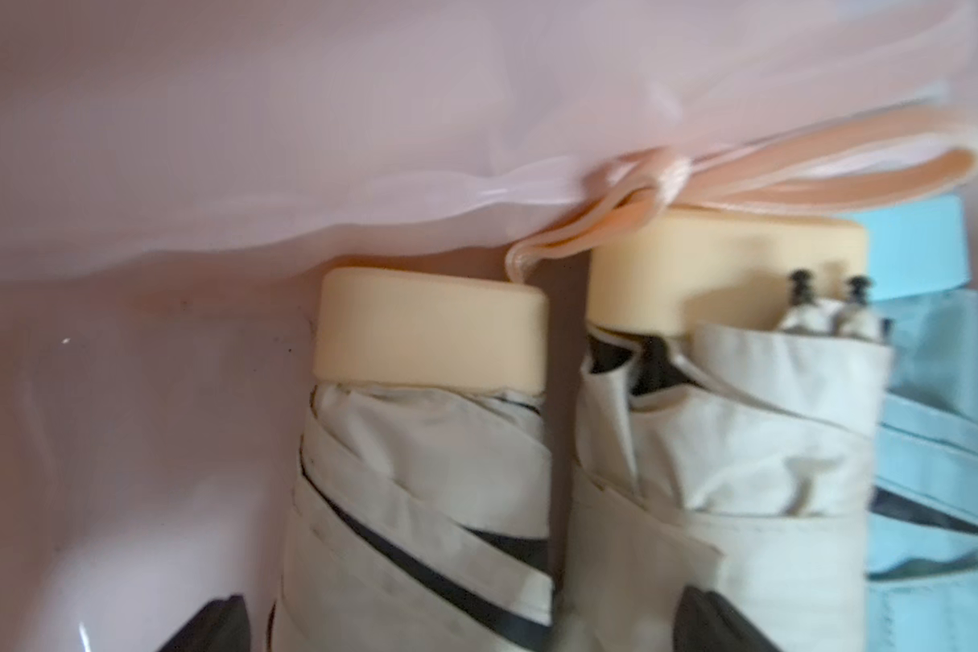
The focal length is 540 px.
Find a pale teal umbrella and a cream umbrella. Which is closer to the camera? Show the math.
Pale teal umbrella: pixel (932, 525), depth: about 13.0 cm
Cream umbrella: pixel (425, 508), depth: about 10.6 cm
Comparison: 10.6 < 13.0
Closer: cream umbrella
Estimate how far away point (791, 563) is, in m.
0.095
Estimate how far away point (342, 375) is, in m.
0.110
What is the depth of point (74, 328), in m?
0.125
